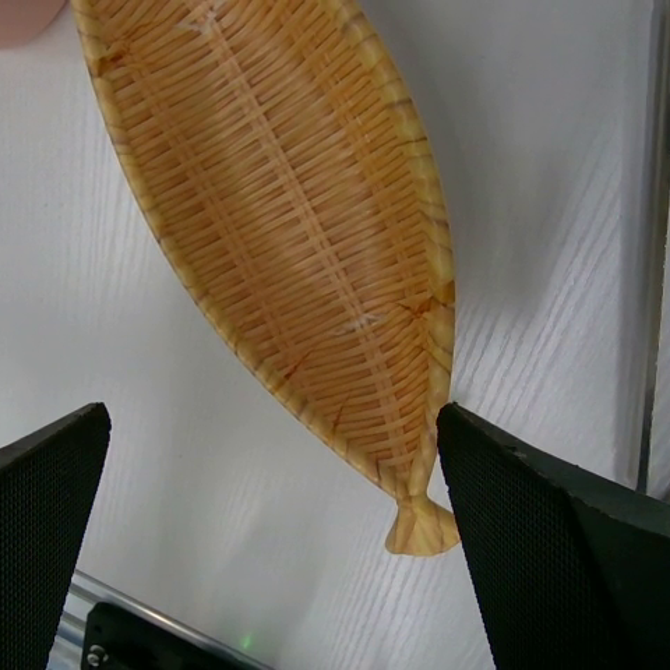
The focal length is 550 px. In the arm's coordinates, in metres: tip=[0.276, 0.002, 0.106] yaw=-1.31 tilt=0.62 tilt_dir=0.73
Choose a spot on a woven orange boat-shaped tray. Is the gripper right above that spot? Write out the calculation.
Woven orange boat-shaped tray: at (265, 129)
Where the gripper would land: (334, 327)
Gap right in the picture ≈ -0.030 m
Gap up in the picture ≈ 0.076 m
Picture right, in the arm's axes = (cos(yaw), sin(yaw)) = (cos(-1.31), sin(-1.31)) = (0.258, -0.966)
Picture up, in the arm's axes = (-sin(yaw), cos(yaw)) = (0.966, 0.258)
Move = gap right * picture right + gap up * picture up = -0.030 * (0.258, -0.966) + 0.076 * (0.966, 0.258) = (0.066, 0.049) m
Target = tip + move = (0.276, 0.002) + (0.066, 0.049) = (0.342, 0.051) m
Length of the move = sqrt(0.066^2 + 0.049^2) = 0.082 m
Lined up (within 0.02 m)? 0.082 >= 0.02, so no
